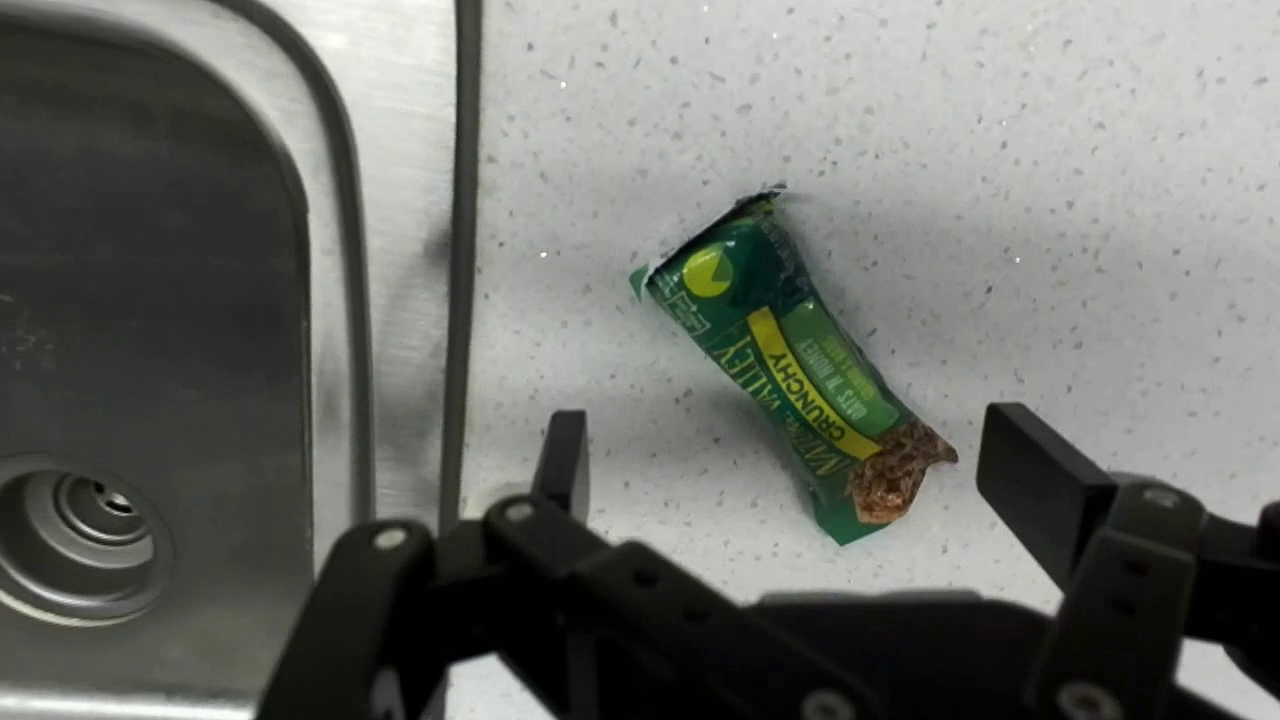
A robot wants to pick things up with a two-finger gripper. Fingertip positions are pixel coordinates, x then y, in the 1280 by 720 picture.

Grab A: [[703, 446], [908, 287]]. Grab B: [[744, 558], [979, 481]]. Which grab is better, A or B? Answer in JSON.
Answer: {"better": "A", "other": "slips"}

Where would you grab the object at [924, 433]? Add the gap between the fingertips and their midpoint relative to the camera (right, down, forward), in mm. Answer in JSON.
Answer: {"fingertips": [[734, 427], [879, 324]], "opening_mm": 58, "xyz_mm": [52, 9, 241]}

